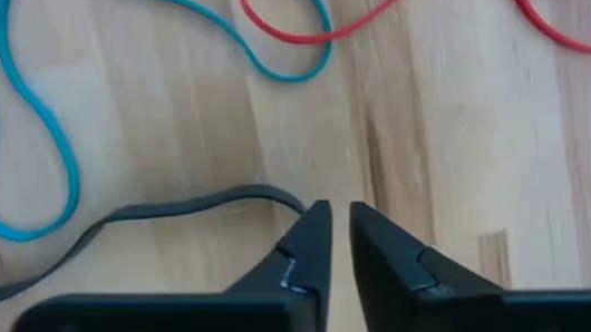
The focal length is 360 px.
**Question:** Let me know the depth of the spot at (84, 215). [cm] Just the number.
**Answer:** 12.7

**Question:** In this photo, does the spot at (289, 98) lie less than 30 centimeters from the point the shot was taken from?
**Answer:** yes

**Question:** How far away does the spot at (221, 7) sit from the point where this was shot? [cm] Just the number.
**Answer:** 11.8

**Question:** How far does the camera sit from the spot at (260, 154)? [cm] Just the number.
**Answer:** 12.6

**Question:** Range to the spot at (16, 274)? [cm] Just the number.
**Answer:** 12.9

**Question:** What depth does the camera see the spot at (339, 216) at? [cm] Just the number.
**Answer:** 13.1

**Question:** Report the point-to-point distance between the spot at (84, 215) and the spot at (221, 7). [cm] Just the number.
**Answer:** 8.4

